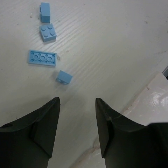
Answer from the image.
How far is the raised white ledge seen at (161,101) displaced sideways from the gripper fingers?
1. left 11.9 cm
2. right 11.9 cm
2
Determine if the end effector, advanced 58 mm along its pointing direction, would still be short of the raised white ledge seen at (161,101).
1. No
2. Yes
1
